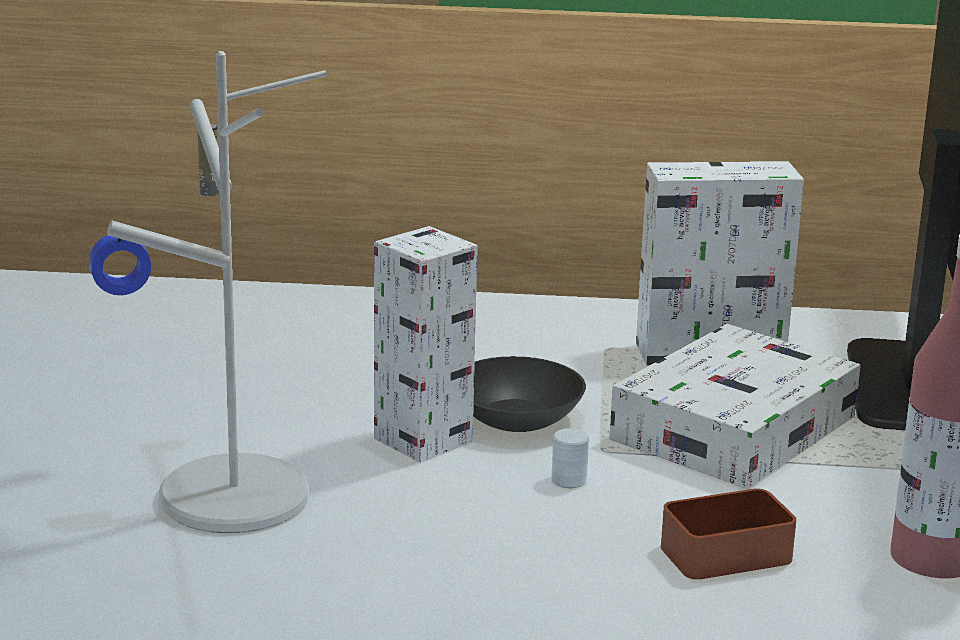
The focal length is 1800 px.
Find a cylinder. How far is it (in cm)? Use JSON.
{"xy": [570, 458], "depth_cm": 168.7}
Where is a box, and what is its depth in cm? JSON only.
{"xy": [424, 342], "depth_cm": 169.5}
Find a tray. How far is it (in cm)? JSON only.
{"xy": [728, 546], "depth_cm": 154.8}
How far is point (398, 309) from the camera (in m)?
1.71
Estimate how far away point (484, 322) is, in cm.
207.3
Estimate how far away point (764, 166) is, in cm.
193.7
